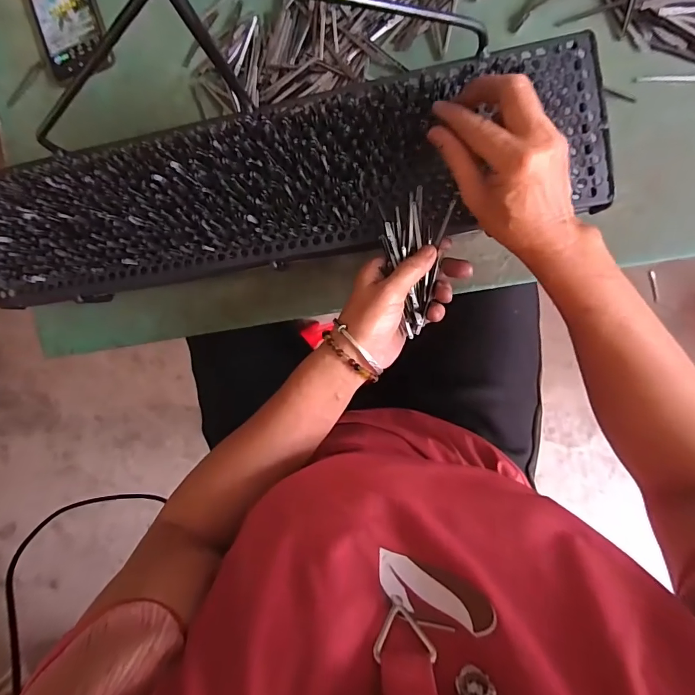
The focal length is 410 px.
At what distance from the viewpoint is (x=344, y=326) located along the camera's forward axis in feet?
1.059

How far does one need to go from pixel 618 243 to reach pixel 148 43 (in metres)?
0.548

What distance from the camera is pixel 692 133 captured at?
395 mm

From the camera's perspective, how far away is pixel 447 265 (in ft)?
1.159

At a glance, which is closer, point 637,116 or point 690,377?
point 690,377

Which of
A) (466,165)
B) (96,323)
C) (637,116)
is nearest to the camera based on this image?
(466,165)

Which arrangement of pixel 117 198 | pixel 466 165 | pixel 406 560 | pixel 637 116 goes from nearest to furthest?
pixel 406 560, pixel 466 165, pixel 117 198, pixel 637 116

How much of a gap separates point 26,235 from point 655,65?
632mm

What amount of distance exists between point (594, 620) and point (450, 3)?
0.505m

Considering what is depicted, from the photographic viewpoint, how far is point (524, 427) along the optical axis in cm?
48.3

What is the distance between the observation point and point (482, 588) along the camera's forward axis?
0.234 meters

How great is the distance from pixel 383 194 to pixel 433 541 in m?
0.274

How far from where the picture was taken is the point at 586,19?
0.390m

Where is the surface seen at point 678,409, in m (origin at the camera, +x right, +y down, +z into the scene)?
(0.225, 0.040, 0.307)

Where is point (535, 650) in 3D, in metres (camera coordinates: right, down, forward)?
(0.085, 0.138, 0.208)

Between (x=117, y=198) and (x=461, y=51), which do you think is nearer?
(x=117, y=198)

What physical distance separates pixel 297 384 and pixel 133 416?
3.341ft

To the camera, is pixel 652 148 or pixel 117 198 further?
pixel 652 148

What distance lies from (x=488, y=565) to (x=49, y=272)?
446 mm

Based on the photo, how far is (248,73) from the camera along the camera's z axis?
406 millimetres

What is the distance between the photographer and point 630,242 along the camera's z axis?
1.379ft

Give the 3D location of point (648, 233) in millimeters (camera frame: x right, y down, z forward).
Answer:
(288, -113, 413)

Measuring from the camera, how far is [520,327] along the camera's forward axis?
48.6cm
